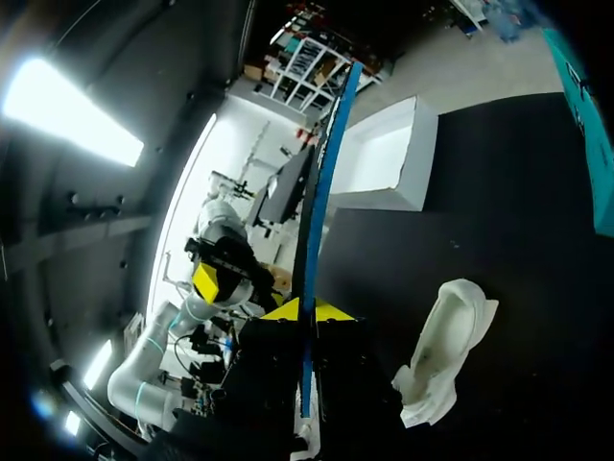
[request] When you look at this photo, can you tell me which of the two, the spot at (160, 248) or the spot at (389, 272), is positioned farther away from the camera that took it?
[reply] the spot at (160, 248)
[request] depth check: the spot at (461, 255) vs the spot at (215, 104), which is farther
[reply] the spot at (215, 104)
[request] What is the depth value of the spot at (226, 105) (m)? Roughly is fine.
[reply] approx. 4.0 m
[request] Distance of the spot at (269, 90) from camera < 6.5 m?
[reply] yes
